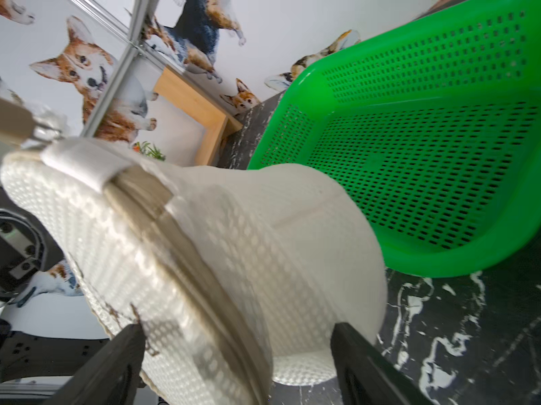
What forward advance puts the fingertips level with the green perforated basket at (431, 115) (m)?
0.274
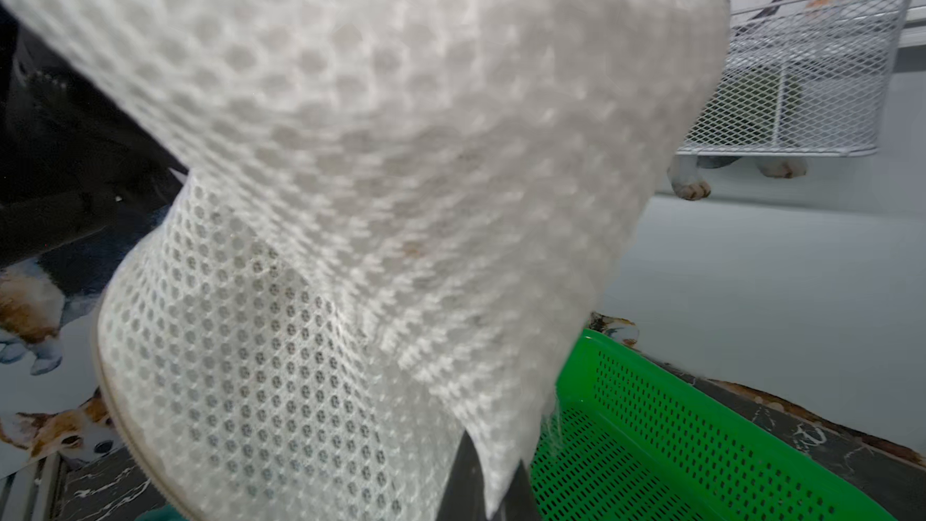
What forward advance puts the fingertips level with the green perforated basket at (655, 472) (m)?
0.192
